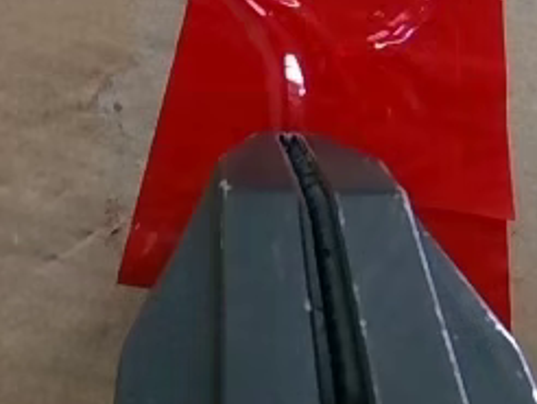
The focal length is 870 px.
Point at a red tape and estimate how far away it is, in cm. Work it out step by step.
Position in the image: (372, 20)
Edge pixels: (167, 87), (506, 120)
Size in the image = √((506 − 167)² + (120 − 87)²) = 341 px
Real size ≈ 4.4 cm
Distance from the camera = focal length × real size ÷ size in the image = 870 × 4.4 ÷ 341 = 11.2 cm
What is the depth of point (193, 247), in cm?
7.2
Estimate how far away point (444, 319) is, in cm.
6.4
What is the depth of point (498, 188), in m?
0.105
